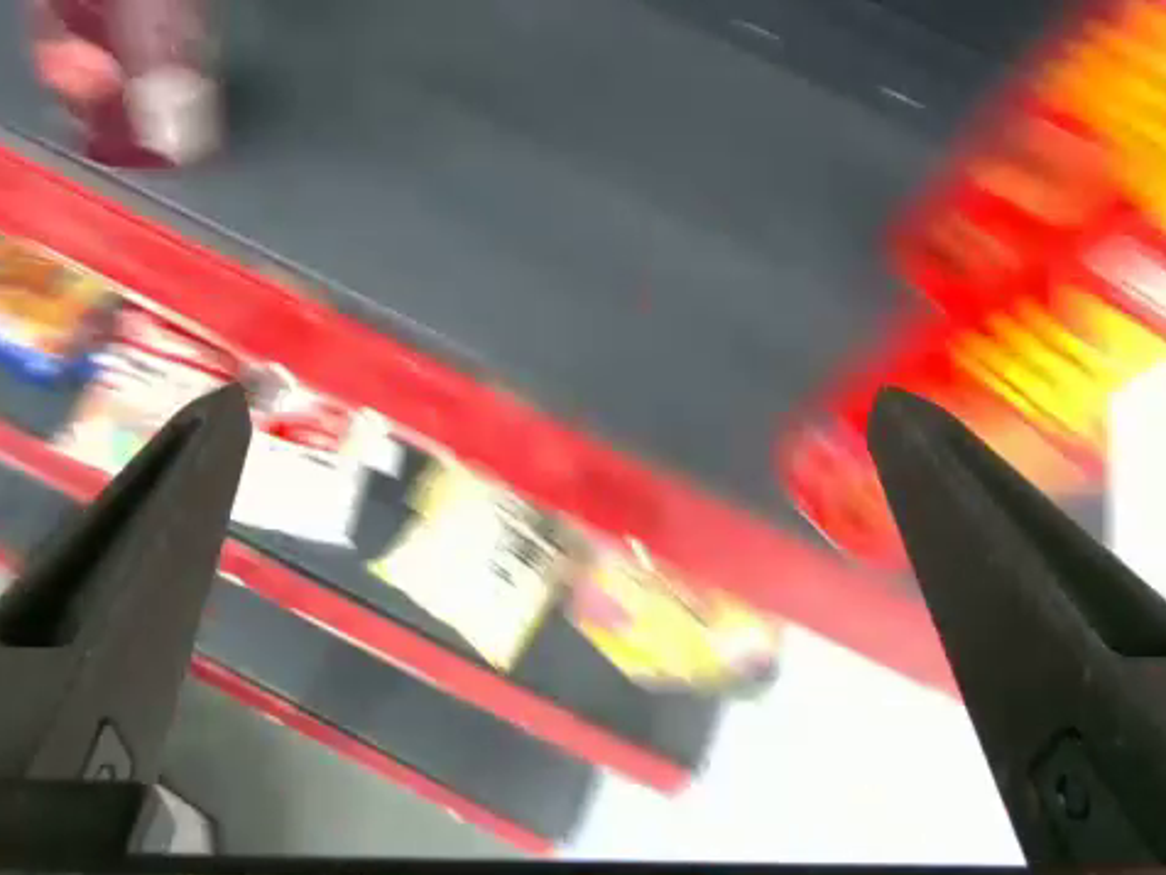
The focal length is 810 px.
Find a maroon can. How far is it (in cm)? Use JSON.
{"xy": [128, 50], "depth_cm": 28.6}
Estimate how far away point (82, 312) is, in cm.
73.6
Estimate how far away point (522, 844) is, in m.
1.033
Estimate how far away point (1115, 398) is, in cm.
21.5
